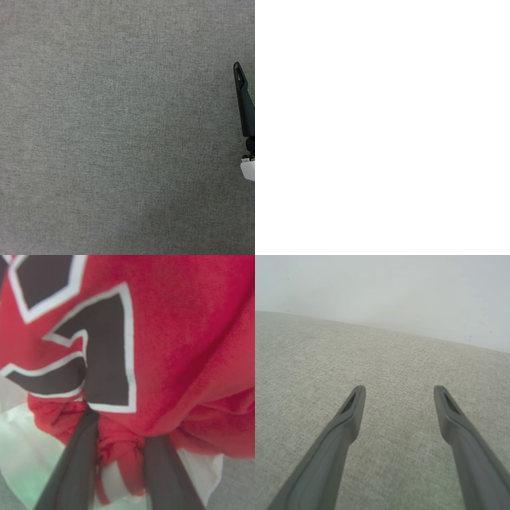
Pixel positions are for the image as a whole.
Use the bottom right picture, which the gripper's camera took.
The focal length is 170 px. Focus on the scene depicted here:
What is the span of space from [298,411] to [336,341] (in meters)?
0.135

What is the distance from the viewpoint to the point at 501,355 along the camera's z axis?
0.727 feet

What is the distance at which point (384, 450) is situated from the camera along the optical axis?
120mm

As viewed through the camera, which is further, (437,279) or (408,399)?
(437,279)

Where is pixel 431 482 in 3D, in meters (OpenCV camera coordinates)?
(0.029, 0.060, 0.102)

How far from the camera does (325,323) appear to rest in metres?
0.324

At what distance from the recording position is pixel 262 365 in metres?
0.215

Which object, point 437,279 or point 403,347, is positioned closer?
point 403,347

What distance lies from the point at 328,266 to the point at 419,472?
0.551m

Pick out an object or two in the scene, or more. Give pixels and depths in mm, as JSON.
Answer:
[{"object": "pale wall", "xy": [420, 290], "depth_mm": 391}]

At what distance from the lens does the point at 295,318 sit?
363 millimetres

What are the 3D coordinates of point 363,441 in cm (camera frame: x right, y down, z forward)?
(-1.3, 4.2, 12.7)

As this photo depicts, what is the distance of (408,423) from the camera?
0.135 m

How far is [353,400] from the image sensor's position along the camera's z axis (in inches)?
3.81

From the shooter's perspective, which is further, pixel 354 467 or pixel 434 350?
pixel 434 350

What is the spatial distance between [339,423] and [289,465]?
0.217 ft

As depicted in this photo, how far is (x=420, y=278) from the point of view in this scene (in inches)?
14.84

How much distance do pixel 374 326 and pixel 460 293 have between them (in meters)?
0.246
